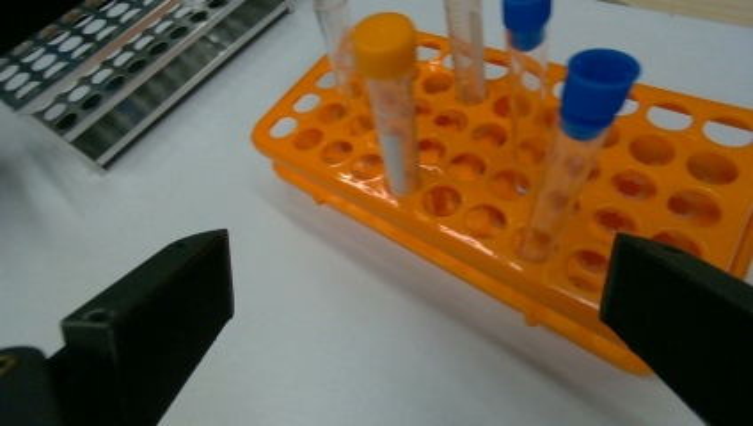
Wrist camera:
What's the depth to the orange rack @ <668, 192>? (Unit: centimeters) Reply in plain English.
From the lens, the orange rack @ <668, 192> is about 15.9 cm away.
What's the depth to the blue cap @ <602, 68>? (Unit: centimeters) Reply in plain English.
From the lens, the blue cap @ <602, 68> is about 9.6 cm away.
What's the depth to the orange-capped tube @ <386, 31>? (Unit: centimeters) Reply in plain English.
From the lens, the orange-capped tube @ <386, 31> is about 11.9 cm away.
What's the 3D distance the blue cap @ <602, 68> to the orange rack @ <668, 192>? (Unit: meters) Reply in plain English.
From the blue cap @ <602, 68> to the orange rack @ <668, 192> it is 0.095 m.
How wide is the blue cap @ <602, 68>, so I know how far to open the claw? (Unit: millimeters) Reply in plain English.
The true width of the blue cap @ <602, 68> is 15 mm.
